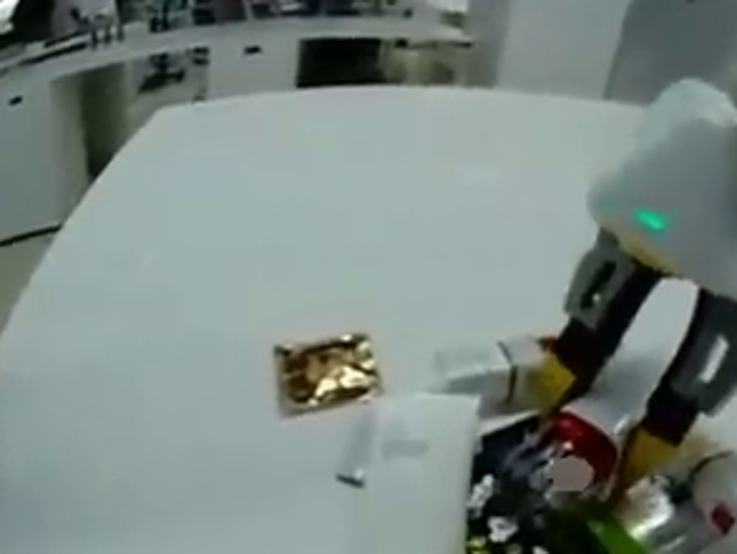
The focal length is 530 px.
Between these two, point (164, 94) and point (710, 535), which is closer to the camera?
point (710, 535)

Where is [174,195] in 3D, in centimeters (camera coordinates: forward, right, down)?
(59.1, -23.2, -9.9)

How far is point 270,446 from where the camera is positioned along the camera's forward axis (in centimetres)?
28.0

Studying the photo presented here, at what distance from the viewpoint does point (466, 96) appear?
103.1 centimetres

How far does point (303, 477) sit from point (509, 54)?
271.3cm

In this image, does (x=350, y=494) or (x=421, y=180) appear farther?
(x=421, y=180)

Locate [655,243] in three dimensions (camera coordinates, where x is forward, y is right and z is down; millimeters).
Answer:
(142, 84, -12)

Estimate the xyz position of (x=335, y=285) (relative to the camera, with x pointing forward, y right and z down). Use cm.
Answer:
(41.5, -2.5, 0.6)

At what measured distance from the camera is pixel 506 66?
2597 mm

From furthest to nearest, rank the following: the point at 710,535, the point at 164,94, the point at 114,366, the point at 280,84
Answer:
the point at 164,94 > the point at 280,84 > the point at 114,366 > the point at 710,535

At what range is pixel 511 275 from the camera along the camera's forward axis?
0.424 meters

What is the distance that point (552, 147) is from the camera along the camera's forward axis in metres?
0.750

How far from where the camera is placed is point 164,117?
0.940 meters

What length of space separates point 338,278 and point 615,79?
11.553 ft

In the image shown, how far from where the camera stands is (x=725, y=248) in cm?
12.9

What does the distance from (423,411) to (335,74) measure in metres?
3.264

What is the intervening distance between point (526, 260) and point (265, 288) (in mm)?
221

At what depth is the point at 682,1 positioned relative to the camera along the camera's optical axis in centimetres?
253.8

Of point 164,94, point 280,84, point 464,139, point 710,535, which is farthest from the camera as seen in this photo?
point 164,94

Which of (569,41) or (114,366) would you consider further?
(569,41)

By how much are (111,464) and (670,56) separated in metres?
3.438

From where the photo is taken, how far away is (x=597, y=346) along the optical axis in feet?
0.767

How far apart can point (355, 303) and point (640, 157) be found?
26.9 centimetres
